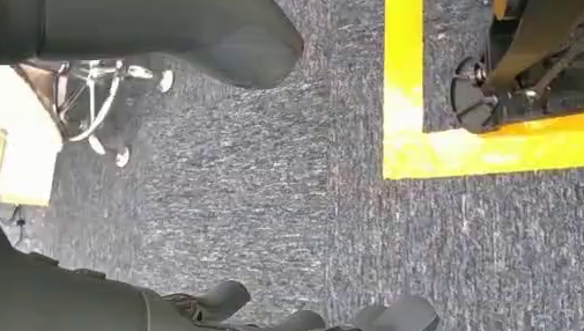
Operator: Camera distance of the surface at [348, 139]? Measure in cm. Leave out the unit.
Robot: 77.1
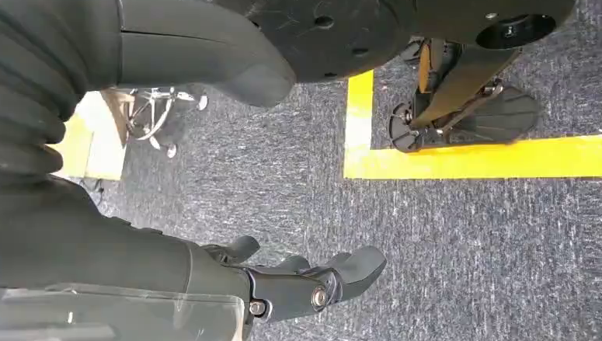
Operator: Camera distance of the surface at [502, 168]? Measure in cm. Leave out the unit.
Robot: 56.9
